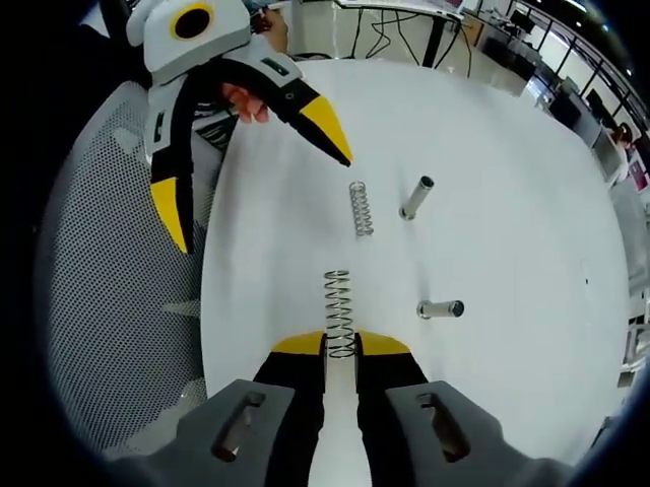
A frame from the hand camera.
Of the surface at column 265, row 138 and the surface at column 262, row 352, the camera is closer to the surface at column 262, row 352.
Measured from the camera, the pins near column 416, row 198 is 16.8 cm away.
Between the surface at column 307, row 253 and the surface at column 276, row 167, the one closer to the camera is the surface at column 307, row 253.
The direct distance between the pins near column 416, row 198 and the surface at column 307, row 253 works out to 10.7 cm.
